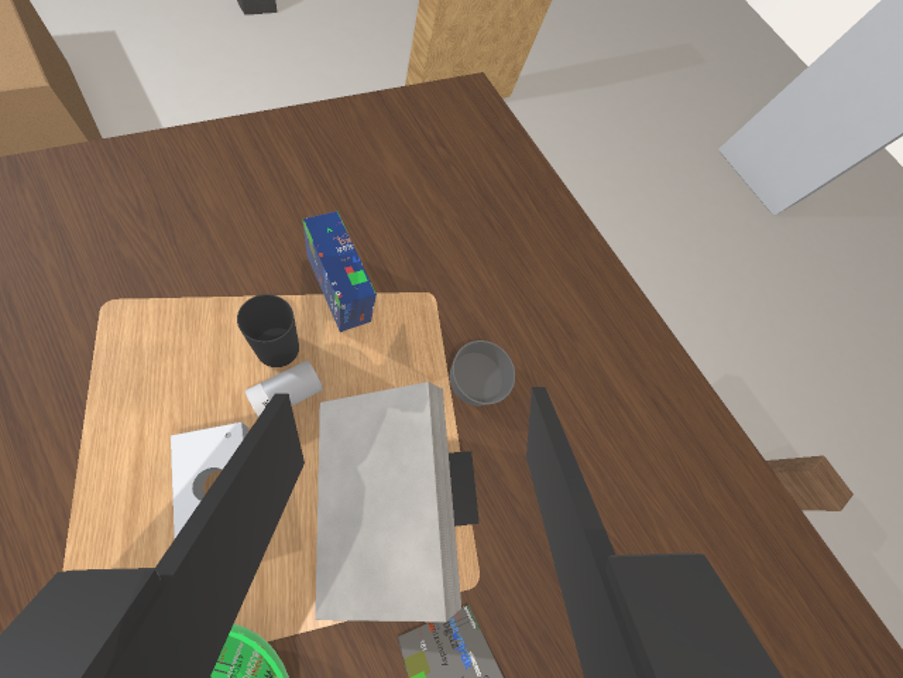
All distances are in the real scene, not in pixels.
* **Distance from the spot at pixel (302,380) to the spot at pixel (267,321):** 2.8 in
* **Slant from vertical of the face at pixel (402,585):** 54°
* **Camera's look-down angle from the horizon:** 64°
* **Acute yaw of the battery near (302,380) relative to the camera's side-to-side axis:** 34°
